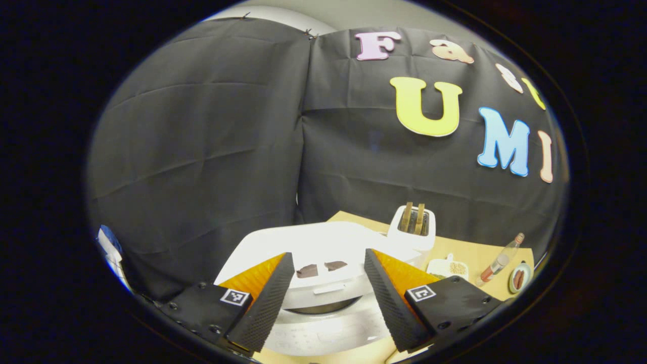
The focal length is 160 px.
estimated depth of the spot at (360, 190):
66.4 centimeters
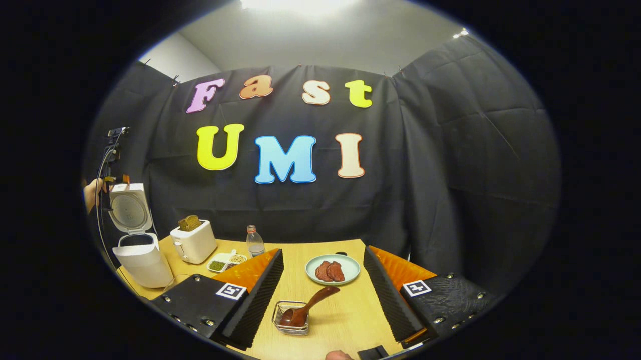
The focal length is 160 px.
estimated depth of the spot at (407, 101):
86.5 centimeters
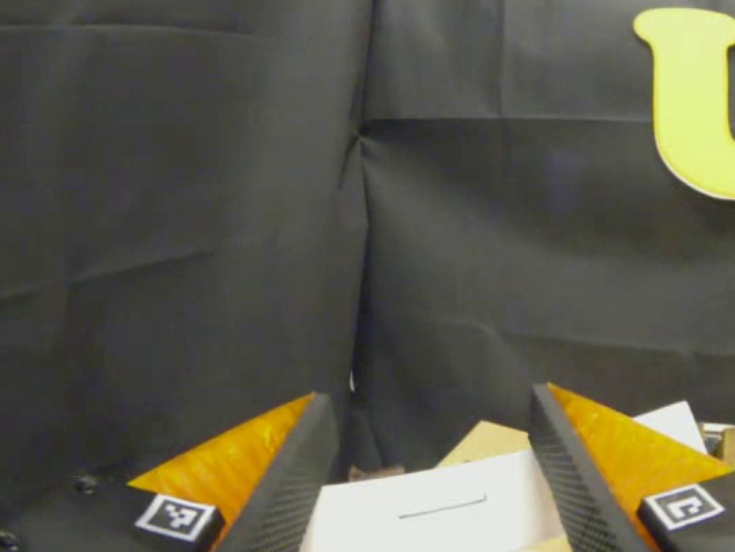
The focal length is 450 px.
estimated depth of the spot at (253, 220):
67.8 centimeters
